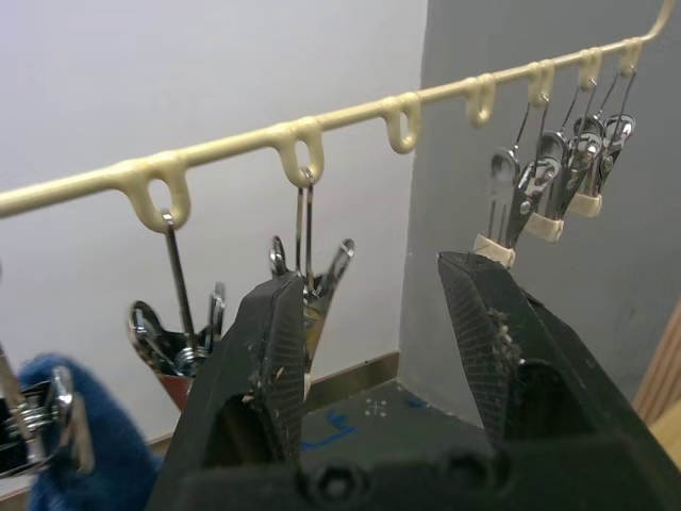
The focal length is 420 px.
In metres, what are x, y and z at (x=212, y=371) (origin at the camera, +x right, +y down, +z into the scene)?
(-0.021, 0.019, 0.070)

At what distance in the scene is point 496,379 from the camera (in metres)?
0.07

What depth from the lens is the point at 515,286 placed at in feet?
0.26

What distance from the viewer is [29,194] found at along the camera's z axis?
0.10 metres

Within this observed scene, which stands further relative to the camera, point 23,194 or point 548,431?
point 23,194

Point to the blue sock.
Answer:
(64,457)

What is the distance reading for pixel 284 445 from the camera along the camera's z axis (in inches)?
2.83

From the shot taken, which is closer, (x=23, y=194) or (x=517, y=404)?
(x=517, y=404)

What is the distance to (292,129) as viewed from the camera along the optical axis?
145 mm

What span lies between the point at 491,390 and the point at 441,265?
0.04 m

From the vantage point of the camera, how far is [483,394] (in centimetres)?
7.7

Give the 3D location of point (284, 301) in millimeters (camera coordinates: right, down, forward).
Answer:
(-12, 10, 87)

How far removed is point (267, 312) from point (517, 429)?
0.159 ft

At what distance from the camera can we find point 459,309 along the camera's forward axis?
90 millimetres

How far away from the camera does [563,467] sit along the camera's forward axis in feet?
0.16
